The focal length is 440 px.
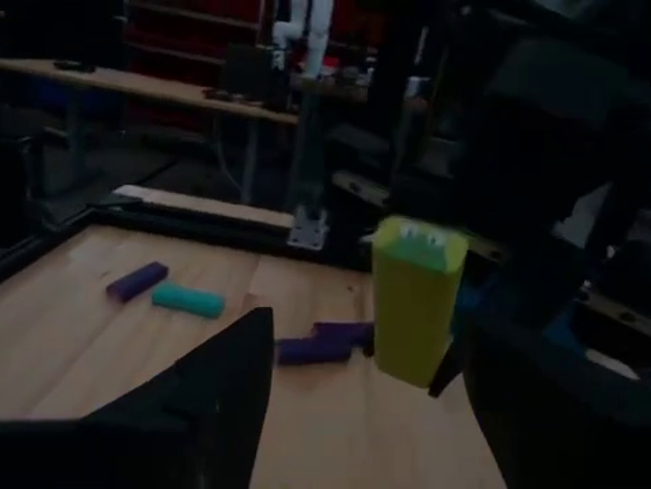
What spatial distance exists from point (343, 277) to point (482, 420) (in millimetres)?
524

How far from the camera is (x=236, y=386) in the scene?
0.243 feet

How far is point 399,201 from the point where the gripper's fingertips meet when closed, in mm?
114

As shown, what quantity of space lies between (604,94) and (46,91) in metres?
3.934

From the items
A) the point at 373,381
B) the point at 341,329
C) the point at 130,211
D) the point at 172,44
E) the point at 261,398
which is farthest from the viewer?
the point at 172,44

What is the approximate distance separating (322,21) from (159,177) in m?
1.689

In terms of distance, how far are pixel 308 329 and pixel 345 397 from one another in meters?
0.106

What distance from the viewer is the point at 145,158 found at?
145.45 inches

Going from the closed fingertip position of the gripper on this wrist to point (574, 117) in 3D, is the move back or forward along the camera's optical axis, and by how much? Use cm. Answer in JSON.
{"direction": "forward", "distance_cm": 5.8}

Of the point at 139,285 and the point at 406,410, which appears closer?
the point at 406,410

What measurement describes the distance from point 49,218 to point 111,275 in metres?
0.127

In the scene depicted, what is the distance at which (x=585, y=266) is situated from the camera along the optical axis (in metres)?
0.191

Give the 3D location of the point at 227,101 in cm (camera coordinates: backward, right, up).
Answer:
(-271.9, -60.8, 88.3)

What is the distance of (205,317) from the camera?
469 mm

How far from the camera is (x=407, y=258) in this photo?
12.7cm

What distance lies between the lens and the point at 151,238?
61.8cm

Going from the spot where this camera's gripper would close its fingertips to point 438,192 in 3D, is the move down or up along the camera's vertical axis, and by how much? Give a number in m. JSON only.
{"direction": "up", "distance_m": 0.045}

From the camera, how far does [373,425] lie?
0.369 metres

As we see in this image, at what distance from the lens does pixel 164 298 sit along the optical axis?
0.472m

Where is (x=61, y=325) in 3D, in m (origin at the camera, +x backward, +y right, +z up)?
(-0.415, -0.251, -0.077)

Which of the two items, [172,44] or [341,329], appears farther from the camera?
[172,44]

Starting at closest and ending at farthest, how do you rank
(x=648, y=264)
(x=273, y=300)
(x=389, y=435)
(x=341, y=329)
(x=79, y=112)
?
(x=648, y=264), (x=389, y=435), (x=341, y=329), (x=273, y=300), (x=79, y=112)

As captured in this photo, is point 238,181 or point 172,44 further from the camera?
point 172,44

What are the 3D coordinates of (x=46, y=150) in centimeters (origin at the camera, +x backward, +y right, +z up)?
(-330.5, -210.7, 71.2)

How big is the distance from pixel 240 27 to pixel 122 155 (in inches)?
55.85

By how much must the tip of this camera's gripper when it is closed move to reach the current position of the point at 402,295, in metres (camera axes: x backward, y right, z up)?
(-0.029, 0.014, 0.004)

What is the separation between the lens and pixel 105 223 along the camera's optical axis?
62.8cm
